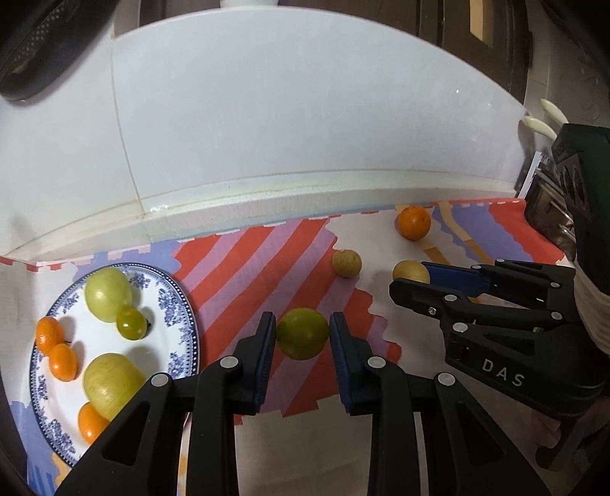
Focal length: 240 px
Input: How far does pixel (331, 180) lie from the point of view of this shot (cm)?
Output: 26.1 centimeters
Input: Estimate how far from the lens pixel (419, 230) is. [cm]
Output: 25.0 centimeters
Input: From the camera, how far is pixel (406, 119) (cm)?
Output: 22.6 centimeters
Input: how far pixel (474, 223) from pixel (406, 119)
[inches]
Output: 8.0 inches
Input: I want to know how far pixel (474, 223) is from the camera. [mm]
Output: 303 millimeters
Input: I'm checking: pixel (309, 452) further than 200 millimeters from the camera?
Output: no
